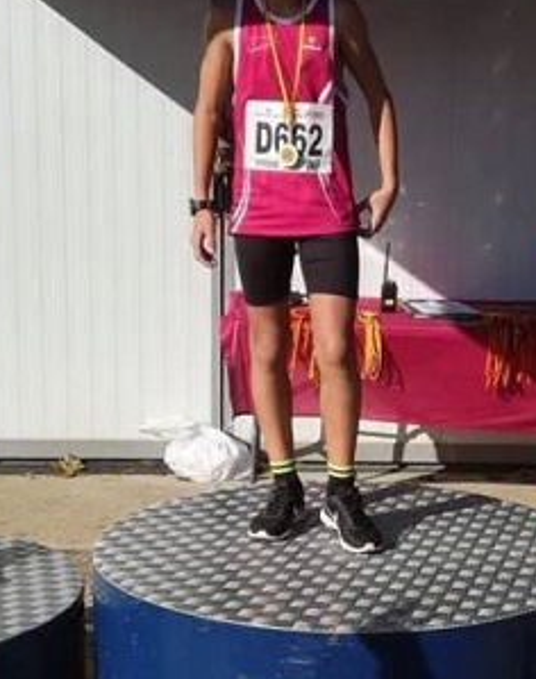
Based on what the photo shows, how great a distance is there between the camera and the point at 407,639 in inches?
101

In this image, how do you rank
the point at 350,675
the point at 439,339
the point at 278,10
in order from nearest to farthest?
the point at 350,675
the point at 278,10
the point at 439,339

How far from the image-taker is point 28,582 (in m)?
3.24

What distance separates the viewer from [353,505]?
10.7 ft

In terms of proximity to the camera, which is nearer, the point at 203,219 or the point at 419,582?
the point at 419,582

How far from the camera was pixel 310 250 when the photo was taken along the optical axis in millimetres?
3262

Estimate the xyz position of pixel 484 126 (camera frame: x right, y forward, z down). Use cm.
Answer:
(94, 528, -92)

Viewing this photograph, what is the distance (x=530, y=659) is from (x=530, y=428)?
2211 mm

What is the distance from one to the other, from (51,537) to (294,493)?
1663 millimetres

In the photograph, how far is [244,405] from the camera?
493 cm

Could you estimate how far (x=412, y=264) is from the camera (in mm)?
5387

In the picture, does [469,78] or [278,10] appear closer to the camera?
[278,10]

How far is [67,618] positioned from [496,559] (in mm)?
1043

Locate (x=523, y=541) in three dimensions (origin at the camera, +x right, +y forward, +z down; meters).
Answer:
(0.66, 3.18, 0.52)

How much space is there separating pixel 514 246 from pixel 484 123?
0.55 meters

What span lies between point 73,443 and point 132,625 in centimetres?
286

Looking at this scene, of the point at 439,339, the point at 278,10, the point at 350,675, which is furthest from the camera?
the point at 439,339

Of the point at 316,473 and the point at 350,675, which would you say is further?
the point at 316,473

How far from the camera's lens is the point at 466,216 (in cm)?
535

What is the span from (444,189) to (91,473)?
6.42 feet

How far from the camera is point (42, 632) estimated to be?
2925 mm

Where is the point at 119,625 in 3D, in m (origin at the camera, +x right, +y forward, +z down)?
(-0.33, 2.82, 0.63)

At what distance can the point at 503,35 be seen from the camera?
205 inches
